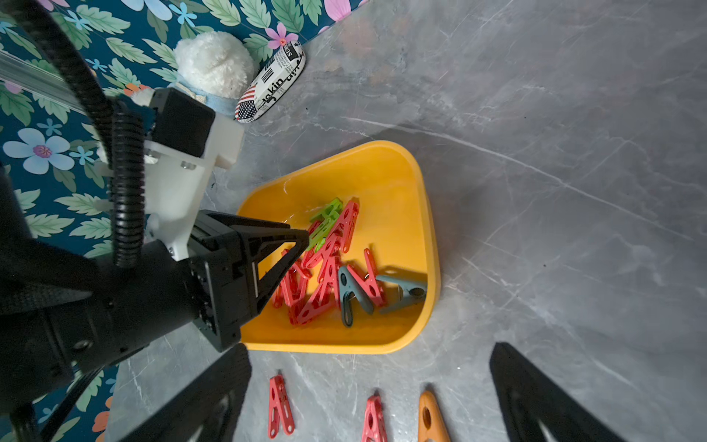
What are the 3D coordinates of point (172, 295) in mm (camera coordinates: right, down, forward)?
(-104, 41, 135)

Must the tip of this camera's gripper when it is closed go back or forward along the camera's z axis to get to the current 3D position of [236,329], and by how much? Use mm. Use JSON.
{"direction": "forward", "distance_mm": 60}

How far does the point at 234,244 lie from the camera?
14.9 cm

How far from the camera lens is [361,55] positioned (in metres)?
0.355

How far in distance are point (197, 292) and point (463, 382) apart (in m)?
0.209

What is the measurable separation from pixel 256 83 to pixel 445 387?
1.539 feet

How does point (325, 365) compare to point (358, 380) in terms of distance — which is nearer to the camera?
point (358, 380)

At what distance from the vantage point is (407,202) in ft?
0.862

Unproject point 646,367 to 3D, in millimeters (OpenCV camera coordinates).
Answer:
(181, 91, 158)

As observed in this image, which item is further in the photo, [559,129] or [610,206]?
[559,129]

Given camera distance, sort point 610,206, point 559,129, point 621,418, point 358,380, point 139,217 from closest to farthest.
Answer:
point 139,217 < point 621,418 < point 610,206 < point 559,129 < point 358,380

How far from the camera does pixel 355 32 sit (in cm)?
37.3

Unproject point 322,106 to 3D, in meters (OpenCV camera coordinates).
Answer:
(-0.061, -0.153, 0.372)

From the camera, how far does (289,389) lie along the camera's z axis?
0.287 m

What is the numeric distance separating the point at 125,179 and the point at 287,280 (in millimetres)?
207

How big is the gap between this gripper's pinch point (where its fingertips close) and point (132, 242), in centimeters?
11.8

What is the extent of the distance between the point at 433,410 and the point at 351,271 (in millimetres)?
132

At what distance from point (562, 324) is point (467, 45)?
0.268 m

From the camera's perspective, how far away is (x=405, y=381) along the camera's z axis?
227mm

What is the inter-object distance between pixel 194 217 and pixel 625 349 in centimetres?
28.8

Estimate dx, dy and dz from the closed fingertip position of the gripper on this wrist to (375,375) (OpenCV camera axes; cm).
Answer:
(1.2, 9.5, 14.6)

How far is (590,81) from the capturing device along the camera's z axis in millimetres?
208

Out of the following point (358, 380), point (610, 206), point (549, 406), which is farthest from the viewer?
point (358, 380)

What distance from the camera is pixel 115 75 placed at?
0.519 metres

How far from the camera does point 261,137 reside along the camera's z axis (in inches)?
17.02

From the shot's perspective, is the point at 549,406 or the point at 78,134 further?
the point at 78,134

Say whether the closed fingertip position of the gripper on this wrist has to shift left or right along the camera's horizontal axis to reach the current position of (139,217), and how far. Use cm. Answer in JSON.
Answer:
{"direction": "left", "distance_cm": 10.4}
